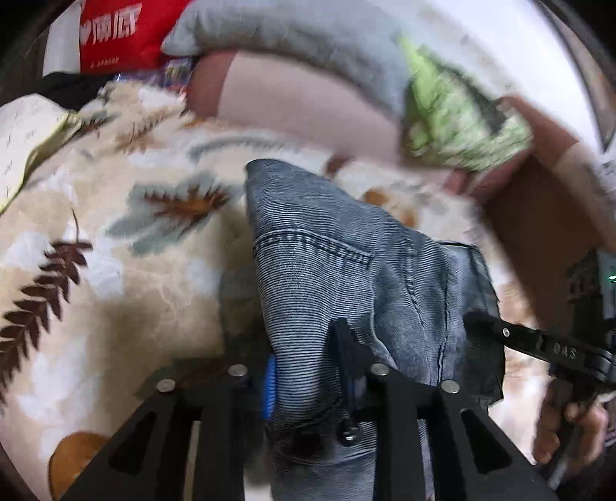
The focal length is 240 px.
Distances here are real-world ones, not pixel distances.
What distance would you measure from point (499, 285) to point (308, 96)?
577mm

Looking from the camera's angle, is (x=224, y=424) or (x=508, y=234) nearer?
(x=224, y=424)

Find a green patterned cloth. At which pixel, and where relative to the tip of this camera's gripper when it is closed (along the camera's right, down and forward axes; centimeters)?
(454,115), offset (33.4, -37.2, 24.5)

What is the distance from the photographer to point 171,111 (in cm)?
33.5

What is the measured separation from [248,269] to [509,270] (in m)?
0.663

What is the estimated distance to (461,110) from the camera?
1.212 ft

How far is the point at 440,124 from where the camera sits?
1.295ft

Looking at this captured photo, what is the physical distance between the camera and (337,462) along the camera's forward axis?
2.92 inches

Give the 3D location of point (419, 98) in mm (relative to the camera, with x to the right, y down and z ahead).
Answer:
(249, -366, 380)

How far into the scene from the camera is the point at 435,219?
428 millimetres

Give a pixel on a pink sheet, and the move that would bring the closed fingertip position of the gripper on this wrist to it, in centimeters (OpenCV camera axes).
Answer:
(300, 103), offset (-1.2, -37.2, 28.1)

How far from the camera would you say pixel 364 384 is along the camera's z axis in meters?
0.064

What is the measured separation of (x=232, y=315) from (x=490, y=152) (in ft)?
2.285

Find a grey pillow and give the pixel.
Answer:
[289, 34]

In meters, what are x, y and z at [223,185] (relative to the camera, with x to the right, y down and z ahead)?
(-0.101, -0.096, 0.264)

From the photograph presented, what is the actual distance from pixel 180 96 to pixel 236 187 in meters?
0.338

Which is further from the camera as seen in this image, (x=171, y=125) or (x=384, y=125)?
(x=384, y=125)

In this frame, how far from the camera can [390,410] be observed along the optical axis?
0.163ft

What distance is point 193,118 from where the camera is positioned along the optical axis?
1.212ft

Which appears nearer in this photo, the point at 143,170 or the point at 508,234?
the point at 143,170
